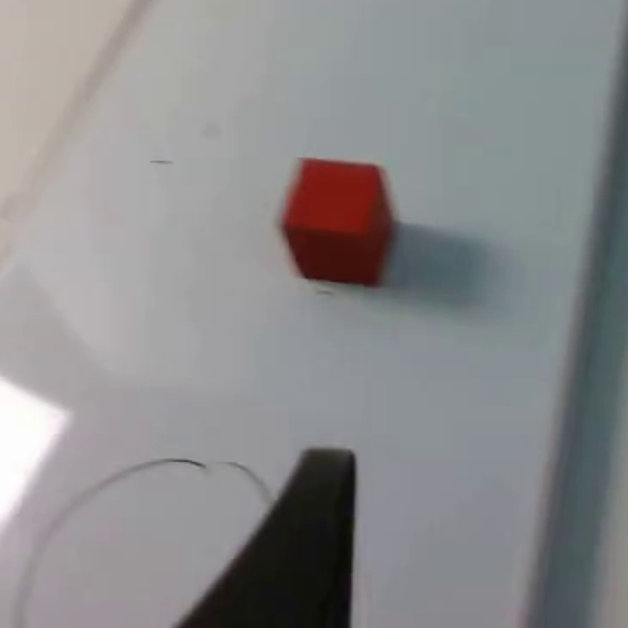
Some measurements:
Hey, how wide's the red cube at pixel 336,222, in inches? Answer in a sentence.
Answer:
The red cube at pixel 336,222 has a width of 2.5 in.
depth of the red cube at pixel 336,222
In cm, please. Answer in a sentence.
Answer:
Relative to the camera, the red cube at pixel 336,222 sits at a depth of 58.0 cm.
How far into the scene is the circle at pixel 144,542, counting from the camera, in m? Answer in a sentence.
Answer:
The circle at pixel 144,542 appears at a camera distance of 0.538 m.
